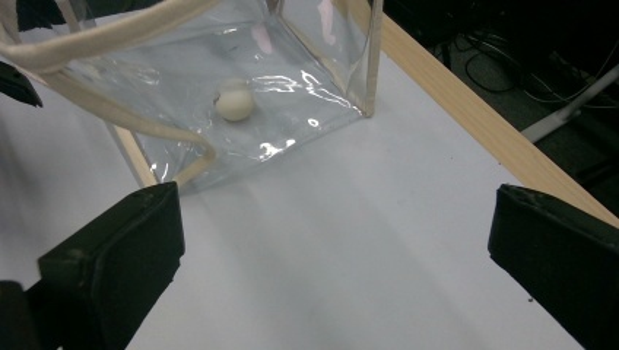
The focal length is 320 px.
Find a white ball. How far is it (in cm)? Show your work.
Pixel: (235, 104)
Edges: (215, 99), (253, 99)
Span in the image = 253 - 215 = 38 px
Real span ≈ 4.0 cm
Depth = focal length · real span / span in the image = 320 · 4.0 / 38 = 33.7 cm
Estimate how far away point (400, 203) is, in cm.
31.1
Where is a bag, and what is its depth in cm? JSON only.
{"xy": [228, 78], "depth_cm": 36.5}
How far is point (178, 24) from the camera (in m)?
0.136
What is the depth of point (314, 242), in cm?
27.6
